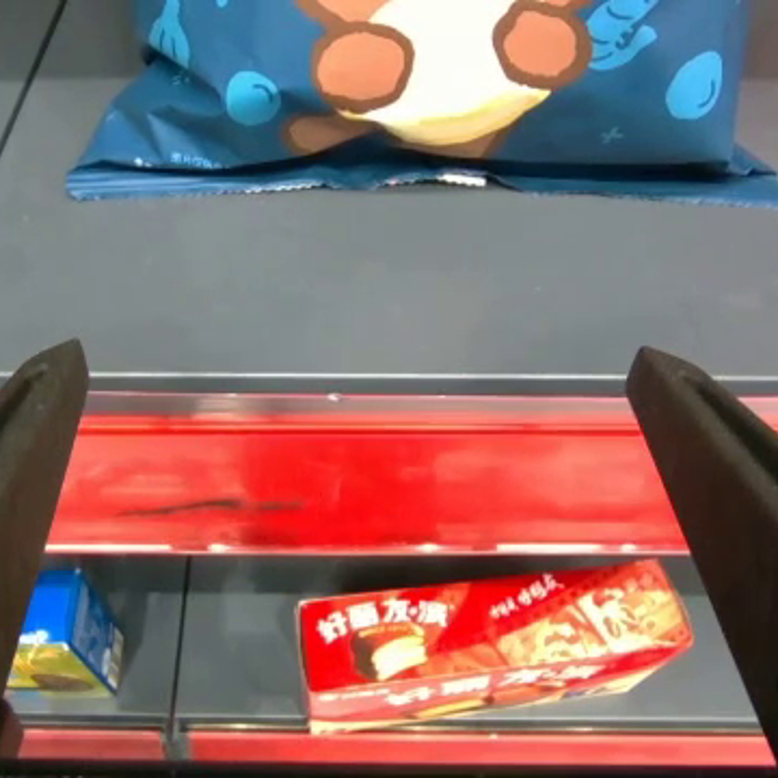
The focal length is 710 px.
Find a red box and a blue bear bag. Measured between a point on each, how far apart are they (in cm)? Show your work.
Red box: at (433, 651), depth ≈ 42.9 cm
Blue bear bag: at (543, 96), depth ≈ 17.9 cm
Offset in the image plane ≈ 23.6 cm
Depth offset = 42.9 - 17.9 = 25.0 cm
Straight-line distance = √(offset in the image plane² + depth offset²) = √(23.6² + 25.0²) = 34.4 cm
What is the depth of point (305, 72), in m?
0.177
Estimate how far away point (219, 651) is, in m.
0.529
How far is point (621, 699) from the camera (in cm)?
51.2
